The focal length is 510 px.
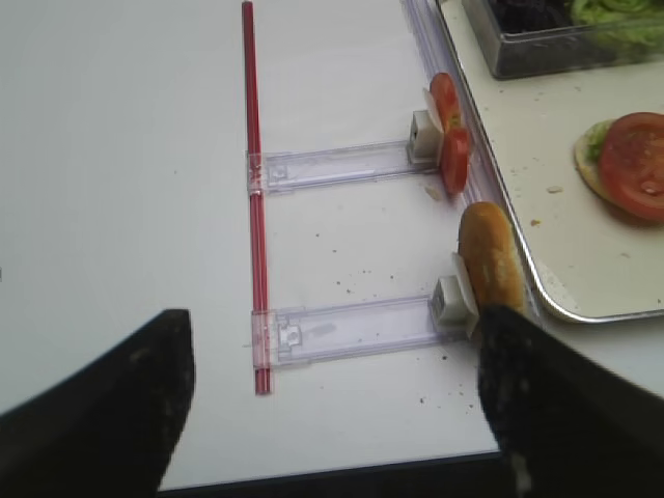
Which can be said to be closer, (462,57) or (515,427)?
(515,427)

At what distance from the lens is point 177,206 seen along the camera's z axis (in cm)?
40.2

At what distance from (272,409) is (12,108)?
1.213 ft

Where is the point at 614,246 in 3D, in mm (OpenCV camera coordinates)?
(198, 15, 361)

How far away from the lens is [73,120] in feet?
1.499

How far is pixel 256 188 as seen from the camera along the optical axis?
0.407 meters

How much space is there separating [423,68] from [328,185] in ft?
0.506

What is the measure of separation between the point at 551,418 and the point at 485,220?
0.675 ft

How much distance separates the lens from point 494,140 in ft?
1.370

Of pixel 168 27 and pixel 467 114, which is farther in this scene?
pixel 168 27

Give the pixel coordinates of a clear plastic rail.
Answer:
(332, 167)

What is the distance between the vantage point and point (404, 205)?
0.392m

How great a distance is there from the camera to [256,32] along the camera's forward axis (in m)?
0.507

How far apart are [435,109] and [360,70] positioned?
121 millimetres

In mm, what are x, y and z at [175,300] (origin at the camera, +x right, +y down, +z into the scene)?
(-111, 54, 360)

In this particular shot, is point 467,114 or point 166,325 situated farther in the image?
point 467,114

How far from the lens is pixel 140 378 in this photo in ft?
0.298

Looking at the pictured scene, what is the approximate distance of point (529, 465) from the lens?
0.095m
